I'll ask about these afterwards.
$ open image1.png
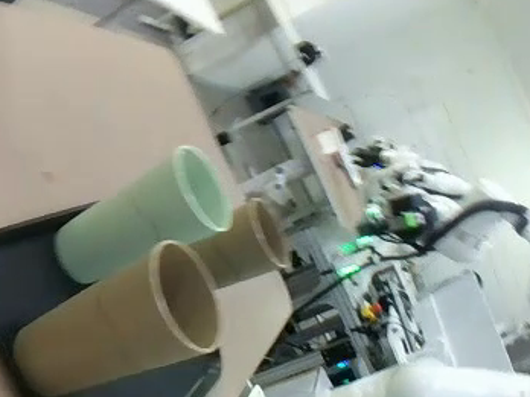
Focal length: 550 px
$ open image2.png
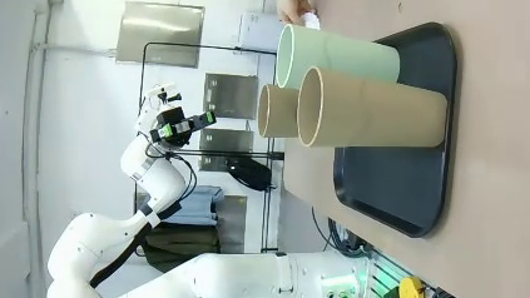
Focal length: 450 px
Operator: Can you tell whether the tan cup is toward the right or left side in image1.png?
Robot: Left
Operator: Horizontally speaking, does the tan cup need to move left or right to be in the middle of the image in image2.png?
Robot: Left
